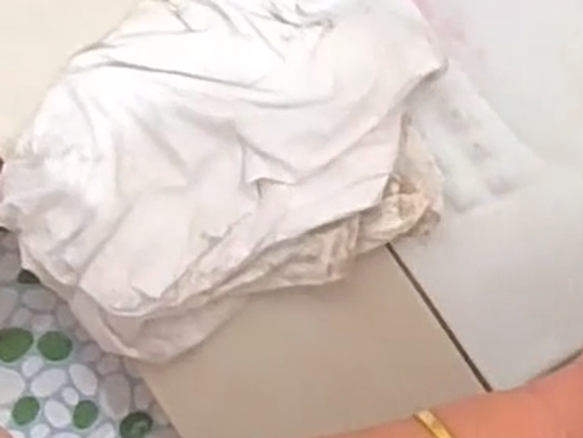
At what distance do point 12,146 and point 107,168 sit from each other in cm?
7.2

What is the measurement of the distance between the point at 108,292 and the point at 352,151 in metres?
0.175

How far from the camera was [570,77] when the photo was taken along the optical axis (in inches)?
27.11

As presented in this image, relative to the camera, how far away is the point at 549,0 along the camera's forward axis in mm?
693

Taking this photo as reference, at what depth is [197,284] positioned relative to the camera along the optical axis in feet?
1.878

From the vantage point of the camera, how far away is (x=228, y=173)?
0.579 m

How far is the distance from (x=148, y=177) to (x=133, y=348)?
0.365ft

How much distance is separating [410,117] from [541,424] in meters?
0.285

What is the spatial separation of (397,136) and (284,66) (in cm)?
8.4

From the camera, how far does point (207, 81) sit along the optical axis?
582 mm

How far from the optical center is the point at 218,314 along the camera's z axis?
0.595 metres

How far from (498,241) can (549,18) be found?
0.205 metres

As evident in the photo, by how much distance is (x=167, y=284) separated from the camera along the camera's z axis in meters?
0.568

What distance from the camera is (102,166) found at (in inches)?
23.20

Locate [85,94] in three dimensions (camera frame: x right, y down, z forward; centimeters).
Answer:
(-13.5, -8.1, 59.5)

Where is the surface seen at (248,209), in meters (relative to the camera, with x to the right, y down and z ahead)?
(-0.028, -0.006, 0.579)

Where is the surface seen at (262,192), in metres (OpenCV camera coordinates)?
(-0.018, -0.017, 0.578)

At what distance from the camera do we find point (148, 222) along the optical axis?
22.76 inches
